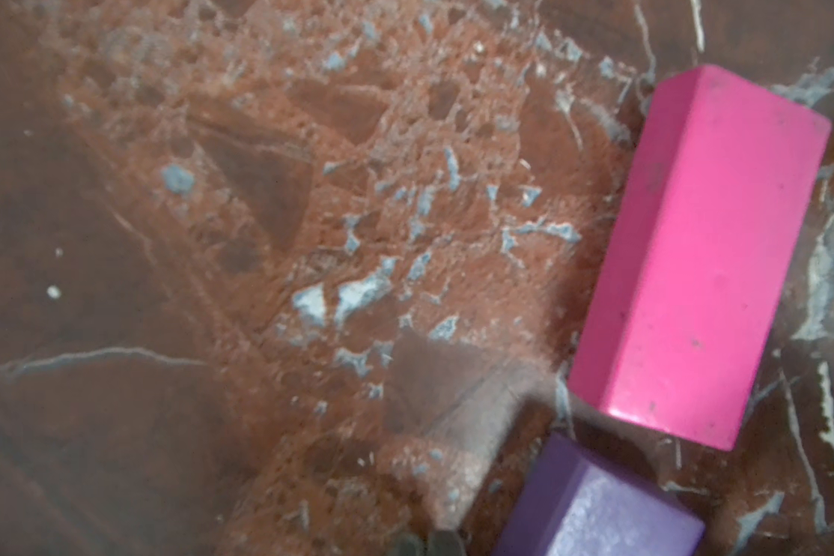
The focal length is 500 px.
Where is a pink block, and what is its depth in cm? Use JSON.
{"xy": [732, 148], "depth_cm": 8.9}
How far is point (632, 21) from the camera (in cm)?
9.9
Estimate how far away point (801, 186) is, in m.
0.092
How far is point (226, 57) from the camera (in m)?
0.086
